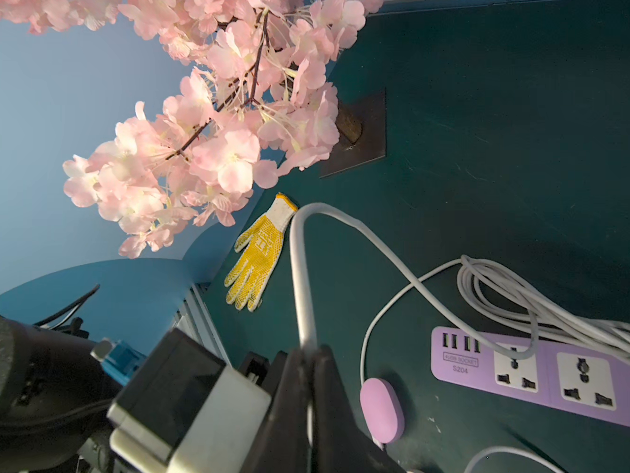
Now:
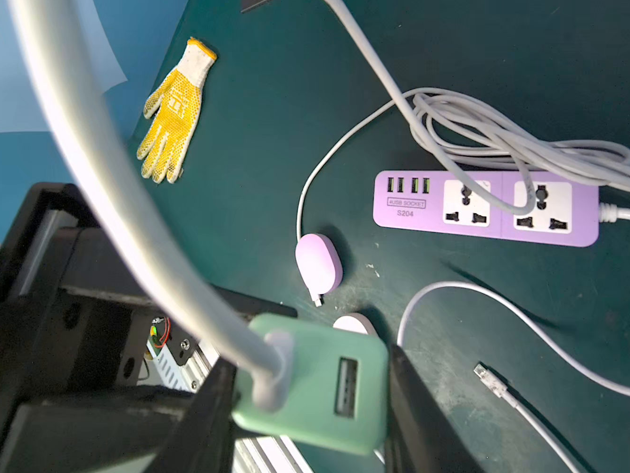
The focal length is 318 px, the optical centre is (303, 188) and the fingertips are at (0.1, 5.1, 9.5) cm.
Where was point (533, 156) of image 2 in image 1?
[567, 328]
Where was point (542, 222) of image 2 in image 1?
[587, 395]
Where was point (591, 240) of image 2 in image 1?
out of view
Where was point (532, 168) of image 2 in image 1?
[570, 340]
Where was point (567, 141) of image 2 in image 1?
[593, 319]
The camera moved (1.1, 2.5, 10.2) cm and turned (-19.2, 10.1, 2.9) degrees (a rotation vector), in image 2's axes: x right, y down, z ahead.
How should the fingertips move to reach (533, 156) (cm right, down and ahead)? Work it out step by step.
In image 1: (567, 328)
Lens distortion: small
Corrected for the turn = (567, 328) rotated by (19.2, -10.1, -2.9) degrees = (472, 195)
Shift in x = 472 - 533 = -61 px
Pixels from centre = 472 - 303 = 169 px
Depth = (focal length × move right - pixels from centre × move ahead) / shift = (318 × 1.1 - 169 × 10.2) / (-61) = (349.8 - 1723.8) / (-61) = -1374 / (-61) = 22.5 cm
Right of the camera ≈ 16.2 cm
Down from the camera ≈ -2.1 cm
From the fingertips = (right, down, depth) - fingertips = (16.2, -2.1, 22.5) - (0.1, 5.1, 9.5) = (16.1, -7.2, 13.0) cm
Between the fingers? no
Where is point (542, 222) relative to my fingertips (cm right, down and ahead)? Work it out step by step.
In image 1: (587, 395)
Lens distortion: small
Corrected for the turn = (587, 395) rotated by (19.2, -10.1, -2.9) degrees = (478, 242)
Shift in x = 478 - 542 = -64 px
Pixels from centre = 478 - 303 = 175 px
Depth = (focal length × move right - pixels from centre × move ahead) / shift = (318 × 1.1 - 175 × 10.2) / (-64) = (349.8 - 1785) / (-64) = -1435.2 / (-64) = 22.4 cm
Right of the camera ≈ 16.8 cm
Down from the camera ≈ 2.2 cm
From the fingertips = (right, down, depth) - fingertips = (16.8, 2.2, 22.4) - (0.1, 5.1, 9.5) = (16.7, -2.9, 12.9) cm
Between the fingers? no
